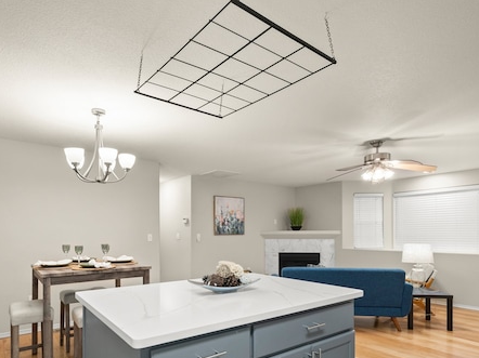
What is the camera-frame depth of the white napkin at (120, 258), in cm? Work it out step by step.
Edge pixels: (106, 259), (133, 258)
Real size parallel to the image plane ~ 26.6 cm
Size in the image = sqrt((133 - 106)**2 + (259 - 258)**2) = 27 px
Focal length ~ 320 px
Distance from the camera = focal length * real size / size in the image = 320 * 26.6 / 27 = 315.3 cm
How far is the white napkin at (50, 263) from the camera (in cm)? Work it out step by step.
Edge pixels: (33, 264), (71, 262)
Real size parallel to the image plane ~ 34.4 cm
Size in the image = sqrt((71 - 33)**2 + (264 - 262)**2) = 38 px
Distance from the camera = focal length * real size / size in the image = 320 * 34.4 / 38 = 289.7 cm
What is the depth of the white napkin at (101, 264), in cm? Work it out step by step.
Edge pixels: (88, 262), (111, 265)
Real size parallel to the image plane ~ 20.1 cm
Size in the image = sqrt((111 - 88)**2 + (265 - 262)**2) = 23 px
Distance from the camera = focal length * real size / size in the image = 320 * 20.1 / 23 = 279.7 cm
